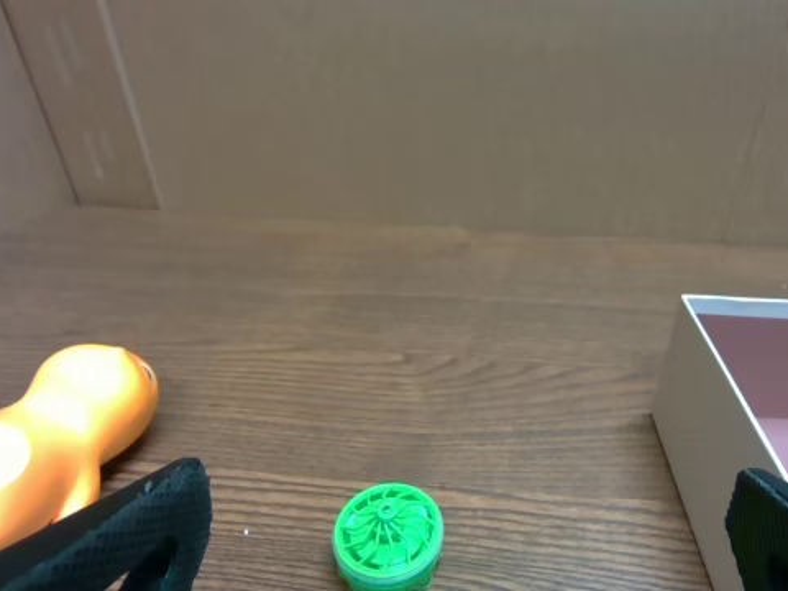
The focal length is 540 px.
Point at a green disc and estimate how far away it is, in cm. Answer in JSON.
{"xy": [389, 532], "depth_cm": 24.2}
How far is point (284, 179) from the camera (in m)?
0.598
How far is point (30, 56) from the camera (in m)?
0.550
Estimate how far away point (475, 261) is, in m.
0.537
